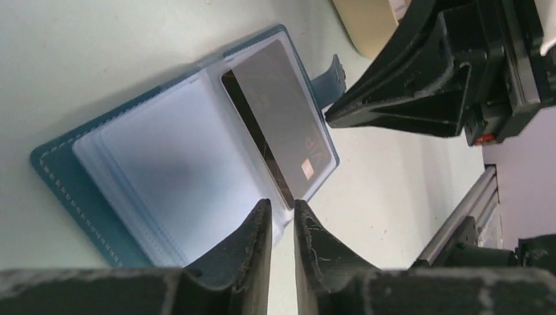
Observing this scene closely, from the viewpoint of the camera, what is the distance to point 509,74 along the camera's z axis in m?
0.12

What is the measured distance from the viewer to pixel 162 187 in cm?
14.5

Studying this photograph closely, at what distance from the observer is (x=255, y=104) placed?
186 millimetres

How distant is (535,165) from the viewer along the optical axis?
1.971 ft

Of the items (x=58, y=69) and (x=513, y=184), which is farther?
(x=513, y=184)

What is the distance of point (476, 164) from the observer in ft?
1.80

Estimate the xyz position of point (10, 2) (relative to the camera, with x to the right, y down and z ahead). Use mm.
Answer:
(-90, -53, 119)

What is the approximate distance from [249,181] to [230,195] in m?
0.01

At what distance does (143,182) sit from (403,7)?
27.8cm

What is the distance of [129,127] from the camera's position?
139 mm

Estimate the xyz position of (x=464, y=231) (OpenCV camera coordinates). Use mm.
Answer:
(246, 98, 445)

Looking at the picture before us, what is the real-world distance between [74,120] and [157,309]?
0.399 feet

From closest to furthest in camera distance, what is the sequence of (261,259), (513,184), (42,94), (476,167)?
(261,259) → (42,94) → (476,167) → (513,184)

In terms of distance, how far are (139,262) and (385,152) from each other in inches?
9.42

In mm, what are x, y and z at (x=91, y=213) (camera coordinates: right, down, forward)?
(-71, 21, 130)

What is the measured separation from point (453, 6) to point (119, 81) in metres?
0.14

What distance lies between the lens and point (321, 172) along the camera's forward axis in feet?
0.74

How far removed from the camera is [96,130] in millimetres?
132

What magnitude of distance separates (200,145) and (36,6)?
0.255 feet

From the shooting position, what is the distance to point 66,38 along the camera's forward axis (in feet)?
0.43

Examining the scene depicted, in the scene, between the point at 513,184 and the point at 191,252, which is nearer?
the point at 191,252

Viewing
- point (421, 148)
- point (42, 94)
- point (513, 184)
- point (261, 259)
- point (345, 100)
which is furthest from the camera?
point (513, 184)

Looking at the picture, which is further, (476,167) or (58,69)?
(476,167)
